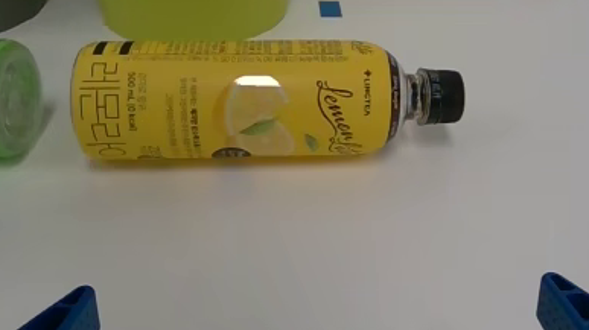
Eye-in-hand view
<question>Is the yellow bottle seen at (x=267, y=98) small enough across to fit a 1.5 in opening? True or false?</question>
<answer>False</answer>
